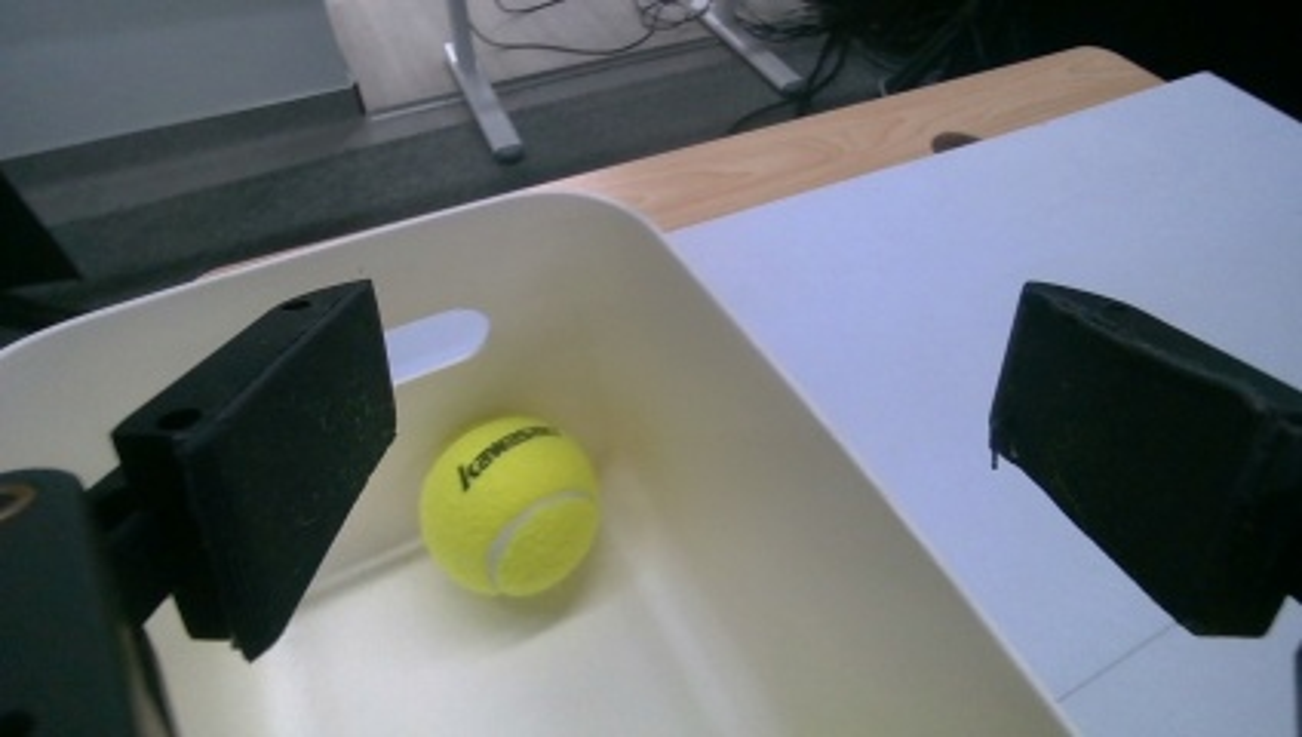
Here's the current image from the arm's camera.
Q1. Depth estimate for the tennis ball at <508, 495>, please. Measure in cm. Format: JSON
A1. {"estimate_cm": 23.4}

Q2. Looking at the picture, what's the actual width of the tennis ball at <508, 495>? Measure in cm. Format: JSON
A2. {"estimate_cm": 6.4}

